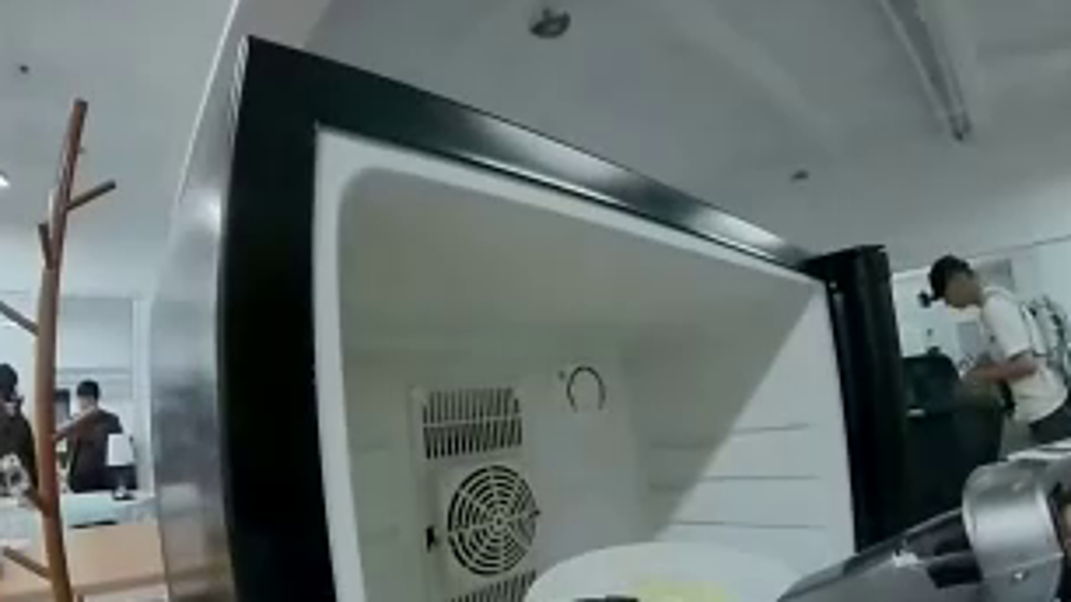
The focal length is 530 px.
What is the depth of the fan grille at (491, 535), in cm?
38.8
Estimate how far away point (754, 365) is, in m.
0.414
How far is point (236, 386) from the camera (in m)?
0.099
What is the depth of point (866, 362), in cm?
37.6
